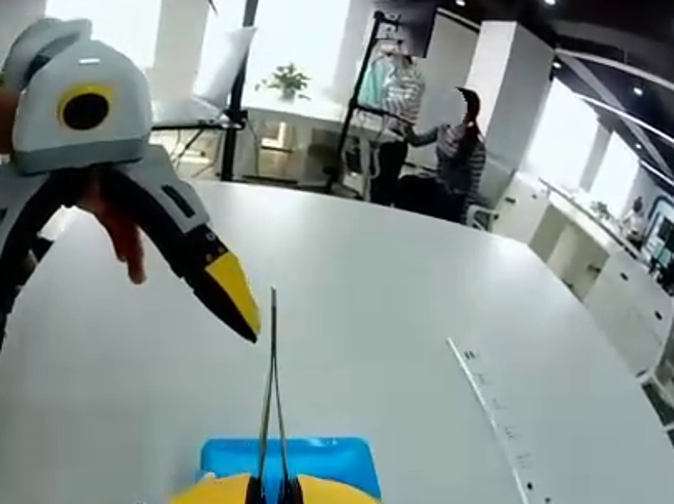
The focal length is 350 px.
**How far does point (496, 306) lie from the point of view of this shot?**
60 centimetres

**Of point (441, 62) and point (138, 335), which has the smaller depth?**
Point (138, 335)

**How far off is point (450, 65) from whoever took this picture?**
390 centimetres

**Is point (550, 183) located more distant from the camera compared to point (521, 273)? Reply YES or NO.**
YES

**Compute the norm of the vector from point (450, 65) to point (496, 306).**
431 centimetres

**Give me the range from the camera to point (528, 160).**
416 centimetres

